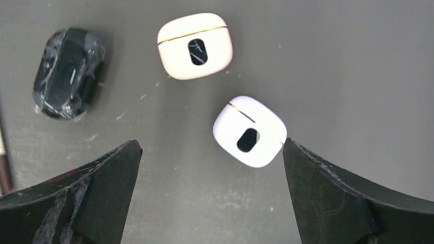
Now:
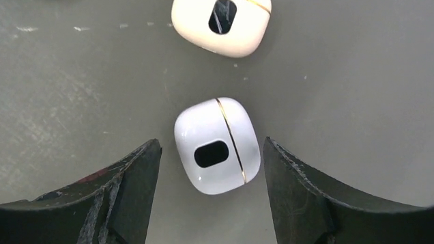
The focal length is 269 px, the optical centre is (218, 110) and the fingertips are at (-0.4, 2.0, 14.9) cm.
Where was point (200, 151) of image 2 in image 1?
[240, 142]
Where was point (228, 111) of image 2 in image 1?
[242, 106]
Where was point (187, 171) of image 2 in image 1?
[239, 159]
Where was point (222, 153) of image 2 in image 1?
[255, 135]
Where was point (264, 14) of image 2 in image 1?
[223, 30]
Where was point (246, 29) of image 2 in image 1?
[218, 48]
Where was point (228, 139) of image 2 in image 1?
[252, 124]
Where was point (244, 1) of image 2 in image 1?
[204, 32]
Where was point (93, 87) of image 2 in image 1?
[150, 146]
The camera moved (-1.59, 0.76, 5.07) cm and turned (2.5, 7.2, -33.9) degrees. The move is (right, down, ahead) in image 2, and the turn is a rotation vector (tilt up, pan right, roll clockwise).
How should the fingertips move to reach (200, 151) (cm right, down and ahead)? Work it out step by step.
Same point in image 1: (240, 142)
Lens distortion: small
With the camera's turn undone = (240, 142) rotated by (-2.5, -7.2, 33.9) degrees = (183, 151)
Parallax in x = 183 - 200 = -17 px
Pixels from centre = 183 - 218 = -35 px
Depth = (focal length * move right - pixels from centre * move ahead) / parallax = (269 * (-1.59) - (-35) * 5.07) / (-17) = (-427.71 - (-177.45)) / (-17) = -250.26 / (-17) = 14.7 cm
Right of the camera = (x - centre x) * depth / focal length = (200 - 218) * 14.7 / 269 = -1.0 cm
Down from the camera = (y - centre y) * depth / focal length = (151 - 110) * 14.7 / 269 = 2.2 cm
From the fingertips = (right, down, depth) - fingertips = (-1.0, 2.2, 14.7) - (-0.4, 2.0, 14.9) = (-0.6, 0.2, -0.2) cm
Is that point where the fingertips would close? yes
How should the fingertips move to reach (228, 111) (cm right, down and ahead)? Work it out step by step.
Same point in image 1: (242, 106)
Lens distortion: small
With the camera's turn undone = (242, 106) rotated by (-2.5, -7.2, 33.9) degrees = (205, 121)
Parallax in x = 205 - 228 = -23 px
Pixels from centre = 205 - 218 = -13 px
Depth = (focal length * move right - pixels from centre * move ahead) / parallax = (269 * (-1.59) - (-13) * 5.07) / (-23) = (-427.71 - (-65.91)) / (-23) = -361.8 / (-23) = 15.7 cm
Right of the camera = (x - centre x) * depth / focal length = (228 - 218) * 15.7 / 269 = 0.6 cm
Down from the camera = (y - centre y) * depth / focal length = (111 - 110) * 15.7 / 269 = 0.1 cm
From the fingertips = (right, down, depth) - fingertips = (0.6, 0.1, 15.7) - (-0.4, 2.0, 14.9) = (1.0, -1.9, 0.8) cm
Is that point where the fingertips would close? no
